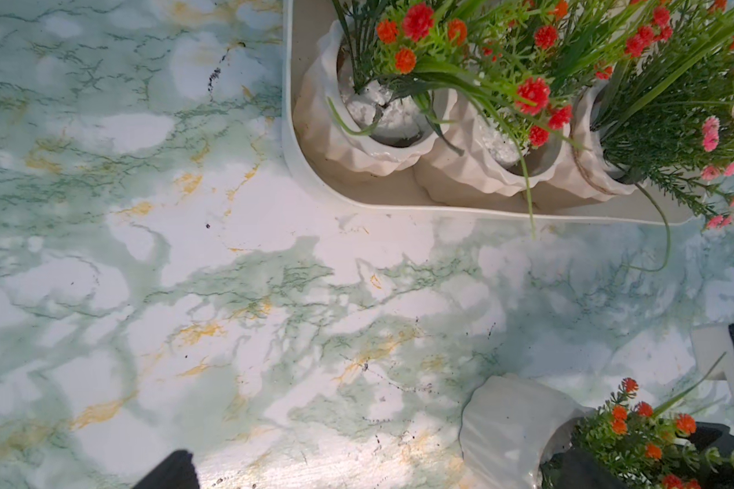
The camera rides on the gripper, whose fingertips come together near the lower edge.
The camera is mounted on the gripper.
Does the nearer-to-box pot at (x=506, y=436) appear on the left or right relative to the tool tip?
right
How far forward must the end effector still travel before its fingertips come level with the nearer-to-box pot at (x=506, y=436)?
5.4 inches
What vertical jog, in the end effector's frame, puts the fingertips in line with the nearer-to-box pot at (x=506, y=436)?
6.1 inches down
